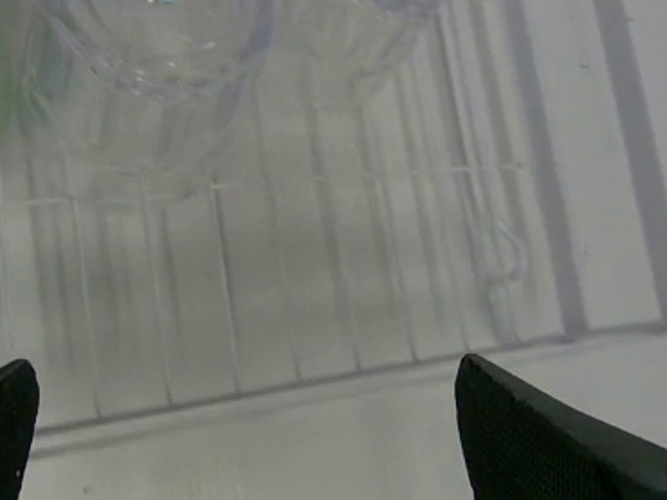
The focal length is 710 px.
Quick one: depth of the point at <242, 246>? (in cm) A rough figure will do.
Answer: 32 centimetres
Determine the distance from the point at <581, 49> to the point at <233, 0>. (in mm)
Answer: 291 millimetres
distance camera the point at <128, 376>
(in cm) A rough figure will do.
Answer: 29 centimetres
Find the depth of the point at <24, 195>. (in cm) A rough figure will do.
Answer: 29 centimetres
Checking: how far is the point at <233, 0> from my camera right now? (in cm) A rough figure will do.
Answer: 20 centimetres
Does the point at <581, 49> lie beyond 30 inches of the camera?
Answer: no
